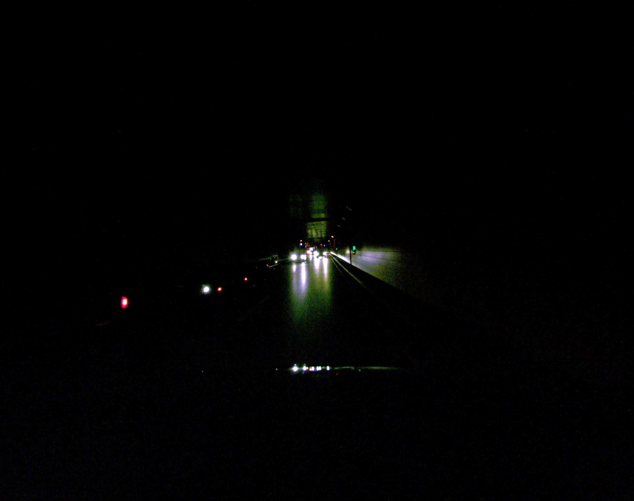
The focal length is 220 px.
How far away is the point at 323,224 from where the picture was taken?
27.6 metres

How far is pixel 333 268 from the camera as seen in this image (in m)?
18.9

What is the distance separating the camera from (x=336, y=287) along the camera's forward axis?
379 inches

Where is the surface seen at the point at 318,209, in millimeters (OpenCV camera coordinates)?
(13, -3228, 16370)

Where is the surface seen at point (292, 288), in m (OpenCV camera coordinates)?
(-1.13, 1.58, 10.00)

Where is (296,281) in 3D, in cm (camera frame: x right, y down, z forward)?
(-121, 153, 1209)

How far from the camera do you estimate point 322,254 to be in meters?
43.2

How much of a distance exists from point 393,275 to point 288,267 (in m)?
16.0

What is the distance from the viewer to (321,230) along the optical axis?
36.5 metres

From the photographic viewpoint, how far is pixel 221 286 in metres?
5.42

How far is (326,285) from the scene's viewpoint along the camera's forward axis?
34.9 feet

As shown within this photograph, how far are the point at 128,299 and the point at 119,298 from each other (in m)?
0.22

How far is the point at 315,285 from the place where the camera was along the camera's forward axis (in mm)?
10249

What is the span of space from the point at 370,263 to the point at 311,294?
4034 millimetres

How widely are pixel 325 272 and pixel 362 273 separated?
3.31m

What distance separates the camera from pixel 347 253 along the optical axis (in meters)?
22.0
